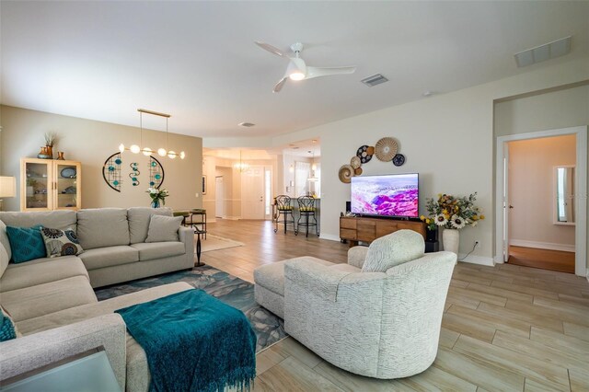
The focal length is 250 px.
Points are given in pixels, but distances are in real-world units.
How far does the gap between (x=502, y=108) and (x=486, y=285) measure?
285 centimetres

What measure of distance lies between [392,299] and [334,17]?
8.18ft

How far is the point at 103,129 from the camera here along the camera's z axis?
605 centimetres

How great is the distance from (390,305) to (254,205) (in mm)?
9753

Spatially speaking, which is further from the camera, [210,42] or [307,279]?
[210,42]

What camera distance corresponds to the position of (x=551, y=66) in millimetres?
3424

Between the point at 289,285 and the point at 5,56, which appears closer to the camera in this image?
the point at 289,285

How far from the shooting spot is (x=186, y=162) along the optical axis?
294 inches

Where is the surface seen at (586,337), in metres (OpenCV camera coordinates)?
(2.43, 1.18, 2.10)

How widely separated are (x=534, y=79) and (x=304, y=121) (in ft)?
13.3

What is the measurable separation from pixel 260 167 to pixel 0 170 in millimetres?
7526

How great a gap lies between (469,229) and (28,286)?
5.54 meters

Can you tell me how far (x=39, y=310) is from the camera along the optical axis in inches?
65.9

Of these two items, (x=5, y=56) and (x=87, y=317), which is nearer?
(x=87, y=317)

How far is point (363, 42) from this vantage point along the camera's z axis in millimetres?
2836

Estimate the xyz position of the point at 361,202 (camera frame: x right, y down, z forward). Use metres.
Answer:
(1.38, 0.14, 5.21)

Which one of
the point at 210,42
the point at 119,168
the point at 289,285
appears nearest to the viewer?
the point at 289,285

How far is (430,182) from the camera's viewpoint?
4590 mm

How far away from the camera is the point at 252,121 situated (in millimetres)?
6090

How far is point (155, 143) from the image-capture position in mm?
6852

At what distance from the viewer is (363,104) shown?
4863 mm

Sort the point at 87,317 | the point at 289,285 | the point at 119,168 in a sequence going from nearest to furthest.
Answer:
the point at 87,317 < the point at 289,285 < the point at 119,168

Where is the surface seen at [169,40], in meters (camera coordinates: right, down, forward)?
(-1.37, -1.71, 2.77)
